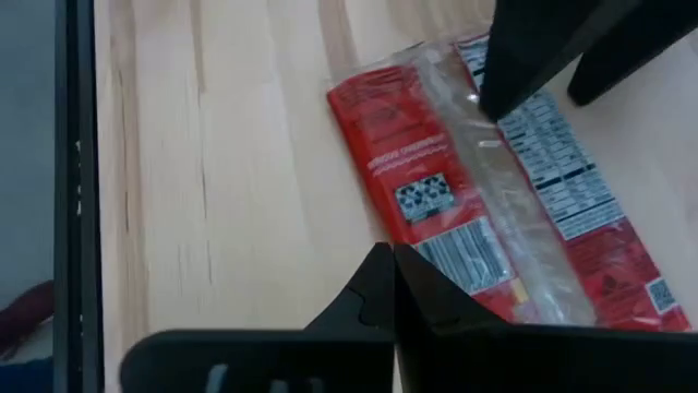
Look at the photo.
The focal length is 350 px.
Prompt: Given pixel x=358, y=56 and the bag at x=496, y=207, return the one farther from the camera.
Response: pixel x=358, y=56

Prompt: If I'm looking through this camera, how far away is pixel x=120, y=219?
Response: about 17.8 centimetres

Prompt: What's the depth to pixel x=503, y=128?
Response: about 17.9 centimetres

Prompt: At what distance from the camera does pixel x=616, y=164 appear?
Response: about 17.4 centimetres

